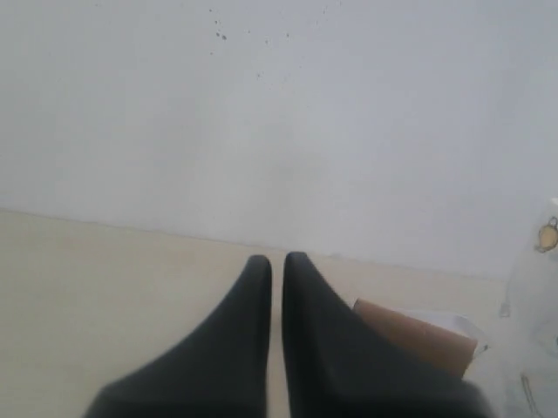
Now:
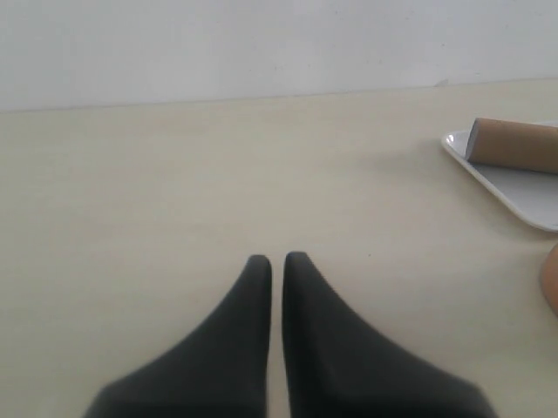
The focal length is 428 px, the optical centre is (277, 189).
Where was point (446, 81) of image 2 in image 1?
[339, 257]
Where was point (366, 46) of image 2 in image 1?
[276, 214]
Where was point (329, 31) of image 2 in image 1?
[246, 194]
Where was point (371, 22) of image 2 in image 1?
[284, 195]
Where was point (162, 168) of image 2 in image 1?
[48, 296]
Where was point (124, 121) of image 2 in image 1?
[21, 235]
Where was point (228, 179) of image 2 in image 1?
[117, 321]
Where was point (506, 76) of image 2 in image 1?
[386, 263]
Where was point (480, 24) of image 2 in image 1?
[370, 218]
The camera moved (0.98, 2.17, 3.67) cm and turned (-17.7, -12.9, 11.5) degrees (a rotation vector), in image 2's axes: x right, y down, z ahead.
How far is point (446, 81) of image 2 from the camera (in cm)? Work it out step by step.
In image 1: (339, 257)
Lens distortion: small
Without the rotation = (339, 257) rotated by (17.7, 12.9, -11.5) degrees = (443, 99)
Parallax in y = 99 − 81 = 18 px
Pixels from centre = 99 − 189 = -90 px
Depth = (focal length × move down − pixels from centre × move ahead) ÷ parallax = (428 × 2.17 − (-90) × 3.67) ÷ 18 = (928.76 − (-330.3)) ÷ 18 = 1259.06 ÷ 18 = 69.9 cm
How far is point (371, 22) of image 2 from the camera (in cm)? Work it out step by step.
In image 1: (284, 195)
Lens distortion: small
Without the rotation = (284, 195) rotated by (17.7, 12.9, -11.5) degrees = (372, 45)
Parallax in y = 45 − 22 = 23 px
Pixels from centre = 45 − 189 = -144 px
Depth = (focal length × move down − pixels from centre × move ahead) ÷ parallax = (428 × 2.17 − (-144) × 3.67) ÷ 23 = (928.76 − (-528.48)) ÷ 23 = 1457.24 ÷ 23 = 63.4 cm
